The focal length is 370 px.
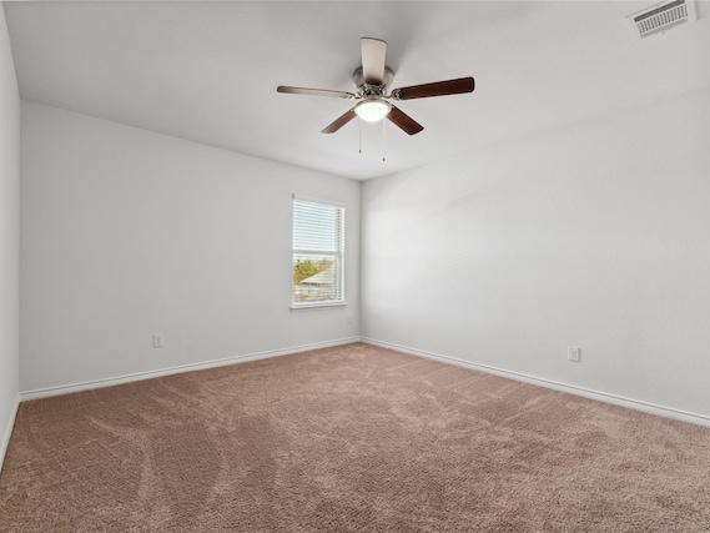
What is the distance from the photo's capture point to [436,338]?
4.45 m

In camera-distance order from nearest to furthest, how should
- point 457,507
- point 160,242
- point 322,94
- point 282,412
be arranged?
1. point 457,507
2. point 322,94
3. point 282,412
4. point 160,242

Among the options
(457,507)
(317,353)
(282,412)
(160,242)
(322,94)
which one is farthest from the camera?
(317,353)

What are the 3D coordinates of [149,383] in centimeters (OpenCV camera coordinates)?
(-191, 109, 330)

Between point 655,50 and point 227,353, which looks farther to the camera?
point 227,353

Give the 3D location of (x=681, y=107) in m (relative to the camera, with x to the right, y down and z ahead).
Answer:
(2.42, -1.18, 2.84)

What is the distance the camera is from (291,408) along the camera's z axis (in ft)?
9.26

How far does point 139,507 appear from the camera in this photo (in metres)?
1.63

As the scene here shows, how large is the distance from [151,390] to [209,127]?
8.01 feet

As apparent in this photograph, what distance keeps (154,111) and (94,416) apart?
246 cm

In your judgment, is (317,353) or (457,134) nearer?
(457,134)

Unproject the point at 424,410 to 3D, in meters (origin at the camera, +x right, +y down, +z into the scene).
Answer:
(0.54, 1.12, 2.88)

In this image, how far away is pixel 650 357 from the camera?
9.75 ft

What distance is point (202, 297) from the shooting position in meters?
3.83

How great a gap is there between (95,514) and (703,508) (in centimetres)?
280

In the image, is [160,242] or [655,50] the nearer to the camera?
[655,50]

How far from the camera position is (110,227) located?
128 inches

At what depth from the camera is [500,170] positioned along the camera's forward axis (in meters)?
3.87

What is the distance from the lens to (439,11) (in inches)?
76.0

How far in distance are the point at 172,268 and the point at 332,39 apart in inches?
104

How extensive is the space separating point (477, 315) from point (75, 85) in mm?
4133

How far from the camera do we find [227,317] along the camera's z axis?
4.02 metres

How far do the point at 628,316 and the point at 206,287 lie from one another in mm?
3891
